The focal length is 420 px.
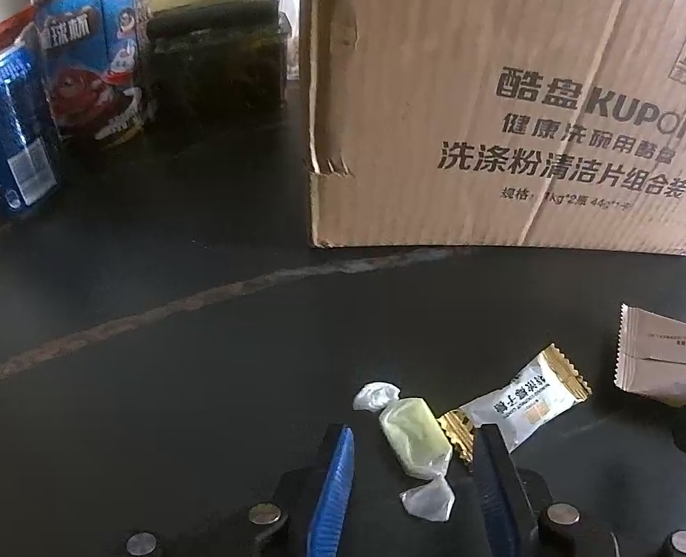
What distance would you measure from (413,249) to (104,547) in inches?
7.15

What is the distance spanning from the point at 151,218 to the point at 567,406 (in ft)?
0.735

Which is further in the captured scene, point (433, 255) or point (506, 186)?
point (433, 255)

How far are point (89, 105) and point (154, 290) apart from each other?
183 mm

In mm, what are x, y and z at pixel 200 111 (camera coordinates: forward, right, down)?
(296, -113, -130)

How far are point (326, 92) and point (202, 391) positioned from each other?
115 mm

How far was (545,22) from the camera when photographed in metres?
0.110

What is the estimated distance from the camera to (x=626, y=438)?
0.128m

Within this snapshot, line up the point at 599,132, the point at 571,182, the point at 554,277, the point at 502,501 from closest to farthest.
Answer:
1. the point at 502,501
2. the point at 599,132
3. the point at 571,182
4. the point at 554,277

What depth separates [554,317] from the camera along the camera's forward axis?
0.557 feet

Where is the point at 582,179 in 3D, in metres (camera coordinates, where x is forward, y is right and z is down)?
(0.162, 0.104, -0.047)

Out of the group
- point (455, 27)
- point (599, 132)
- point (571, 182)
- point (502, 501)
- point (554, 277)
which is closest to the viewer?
point (502, 501)

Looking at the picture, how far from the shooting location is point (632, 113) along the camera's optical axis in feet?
0.435

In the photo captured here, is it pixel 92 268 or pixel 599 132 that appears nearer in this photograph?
pixel 599 132

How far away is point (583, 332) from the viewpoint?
0.164m

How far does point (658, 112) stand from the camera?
0.425ft

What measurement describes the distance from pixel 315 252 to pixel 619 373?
0.144 metres

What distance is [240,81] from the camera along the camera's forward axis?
0.287 m

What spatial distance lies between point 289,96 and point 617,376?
0.310 metres

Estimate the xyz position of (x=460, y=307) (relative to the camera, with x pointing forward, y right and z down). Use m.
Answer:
(0.174, 0.050, 0.012)

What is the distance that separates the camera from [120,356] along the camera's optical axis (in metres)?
0.159

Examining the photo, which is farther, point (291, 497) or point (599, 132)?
point (599, 132)

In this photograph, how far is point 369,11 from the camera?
0.369 ft
